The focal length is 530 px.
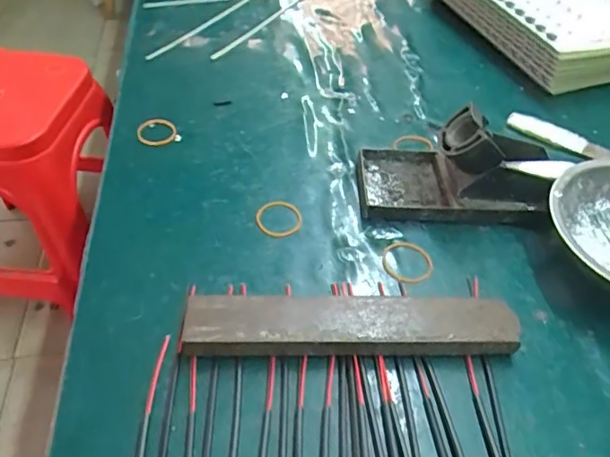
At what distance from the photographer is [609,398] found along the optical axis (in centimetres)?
31.1

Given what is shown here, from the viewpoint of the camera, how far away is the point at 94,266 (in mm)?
354

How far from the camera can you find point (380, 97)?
521 millimetres

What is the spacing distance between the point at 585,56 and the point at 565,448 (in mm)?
378

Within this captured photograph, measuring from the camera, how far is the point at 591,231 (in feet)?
1.30

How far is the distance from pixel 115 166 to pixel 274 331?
8.56 inches

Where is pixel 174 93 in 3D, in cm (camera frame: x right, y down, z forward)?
(-12.1, -12.6, 49.1)

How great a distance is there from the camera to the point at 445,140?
38.4 centimetres

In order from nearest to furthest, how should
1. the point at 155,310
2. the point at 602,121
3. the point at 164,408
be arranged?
the point at 164,408 → the point at 155,310 → the point at 602,121

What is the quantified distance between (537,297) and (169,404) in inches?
9.77

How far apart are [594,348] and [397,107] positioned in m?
0.28

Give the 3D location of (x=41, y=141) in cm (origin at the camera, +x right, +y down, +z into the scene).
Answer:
(-41.5, -13.8, 83.1)

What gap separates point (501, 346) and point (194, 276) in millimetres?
199

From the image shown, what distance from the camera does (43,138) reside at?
83.1 cm

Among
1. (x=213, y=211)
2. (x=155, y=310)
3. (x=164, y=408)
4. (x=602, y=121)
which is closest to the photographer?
(x=164, y=408)

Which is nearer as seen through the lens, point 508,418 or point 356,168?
point 508,418

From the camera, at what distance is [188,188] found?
412 mm

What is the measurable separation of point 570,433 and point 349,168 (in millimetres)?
245

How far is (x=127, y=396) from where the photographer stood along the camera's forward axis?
0.979 ft

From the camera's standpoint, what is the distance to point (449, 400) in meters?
0.31

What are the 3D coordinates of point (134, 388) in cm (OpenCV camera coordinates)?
(-9.8, 9.2, 30.2)

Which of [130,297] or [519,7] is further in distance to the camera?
[519,7]
